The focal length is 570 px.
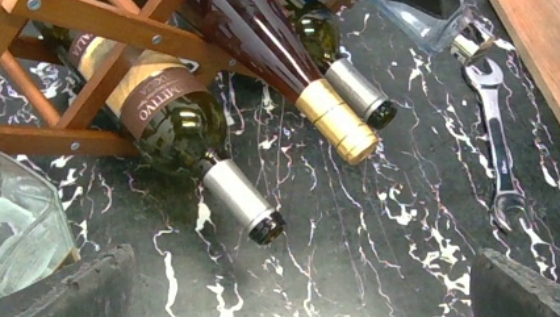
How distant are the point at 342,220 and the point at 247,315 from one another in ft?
0.421

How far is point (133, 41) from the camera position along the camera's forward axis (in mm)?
400

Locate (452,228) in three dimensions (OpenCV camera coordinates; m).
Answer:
(0.170, 0.069, 0.548)

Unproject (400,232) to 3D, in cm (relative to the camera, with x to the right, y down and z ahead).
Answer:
(11.6, 7.1, 53.6)

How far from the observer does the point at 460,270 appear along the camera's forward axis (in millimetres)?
524

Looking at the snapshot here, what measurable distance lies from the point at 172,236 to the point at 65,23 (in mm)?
217

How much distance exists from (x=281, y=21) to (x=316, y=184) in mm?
176

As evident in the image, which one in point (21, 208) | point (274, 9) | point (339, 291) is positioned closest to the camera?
point (21, 208)

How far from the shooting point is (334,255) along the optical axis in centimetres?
51.4

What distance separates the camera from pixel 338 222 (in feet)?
1.747

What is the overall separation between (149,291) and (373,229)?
0.212 metres

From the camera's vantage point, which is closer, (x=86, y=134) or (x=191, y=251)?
(x=86, y=134)

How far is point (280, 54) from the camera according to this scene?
424mm

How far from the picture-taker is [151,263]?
0.485m

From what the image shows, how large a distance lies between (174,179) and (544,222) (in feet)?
1.229

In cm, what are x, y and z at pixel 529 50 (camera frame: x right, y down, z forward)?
(30.4, -13.1, 68.3)

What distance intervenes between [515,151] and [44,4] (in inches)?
19.26

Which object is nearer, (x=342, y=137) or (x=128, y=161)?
(x=342, y=137)

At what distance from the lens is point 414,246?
0.530 m

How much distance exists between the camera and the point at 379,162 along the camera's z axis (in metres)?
0.576

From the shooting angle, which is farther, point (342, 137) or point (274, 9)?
point (274, 9)

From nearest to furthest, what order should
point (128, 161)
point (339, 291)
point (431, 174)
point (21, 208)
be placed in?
point (21, 208), point (339, 291), point (128, 161), point (431, 174)

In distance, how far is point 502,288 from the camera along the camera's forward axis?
4.80 inches
